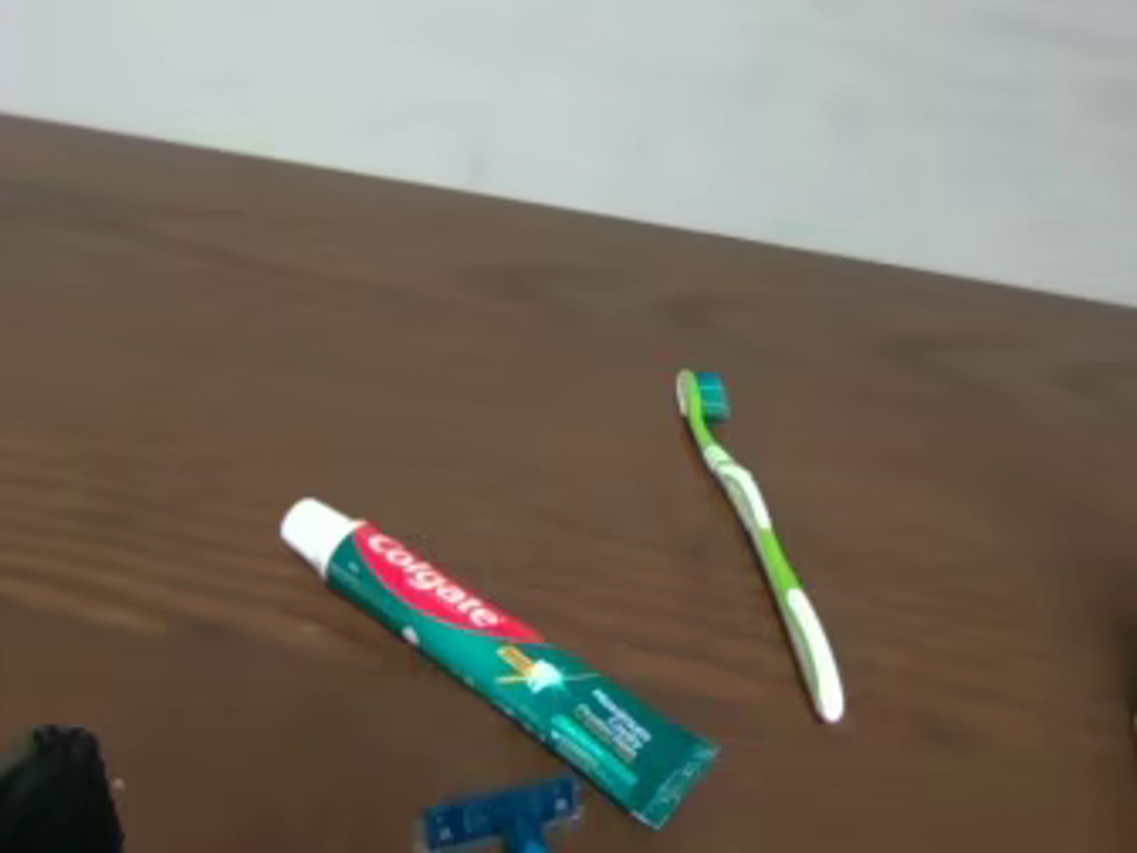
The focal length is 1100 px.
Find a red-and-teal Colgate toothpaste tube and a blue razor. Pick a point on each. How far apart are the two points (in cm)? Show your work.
Red-and-teal Colgate toothpaste tube: pixel (641, 756), depth ≈ 29.2 cm
Blue razor: pixel (512, 814), depth ≈ 28.1 cm
Offset across the image ≈ 3.5 cm
Depth offset = 29.2 − 28.1 = 1.1 cm
Total distance = √(offset across the image² + depth offset²) = √(3.5² + 1.1²) = 3.7 cm
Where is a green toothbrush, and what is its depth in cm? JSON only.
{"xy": [702, 390], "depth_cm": 45.3}
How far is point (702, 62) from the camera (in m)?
0.568
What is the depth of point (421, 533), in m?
0.371
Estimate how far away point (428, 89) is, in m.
0.583
